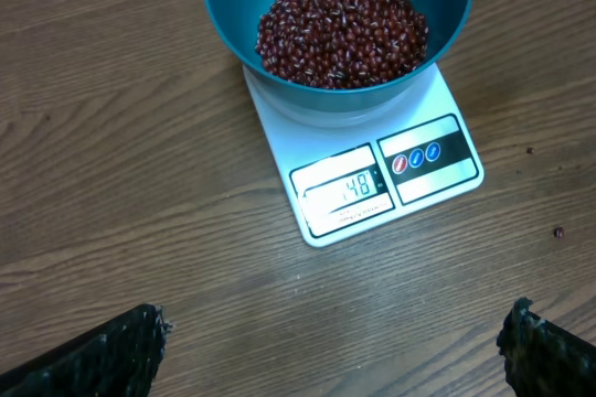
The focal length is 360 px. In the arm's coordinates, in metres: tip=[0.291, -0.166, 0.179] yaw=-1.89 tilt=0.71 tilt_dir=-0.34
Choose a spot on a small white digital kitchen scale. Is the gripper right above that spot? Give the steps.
Small white digital kitchen scale: at (374, 163)
Spot straight below the gripper: (331, 304)
Gap right in the image ~ 0.031 m
Gap up in the image ~ 0.107 m
Image right, in the arm's axes = (cos(yaw), sin(yaw)) = (cos(-1.89), sin(-1.89)) = (-0.314, -0.949)
Image up, in the arm's axes = (-sin(yaw), cos(yaw)) = (0.949, -0.314)
Move = gap right * image right + gap up * image up = 0.031 * (-0.314, -0.949) + 0.107 * (0.949, -0.314) = (0.092, -0.063) m
Goal = tip + move = (0.291, -0.166) + (0.092, -0.063) = (0.383, -0.229) m
Length of the move = sqrt(0.092**2 + (-0.063)**2) = 0.112 m
Lined up (within 0.02 m)? 0.112 >= 0.02, so no
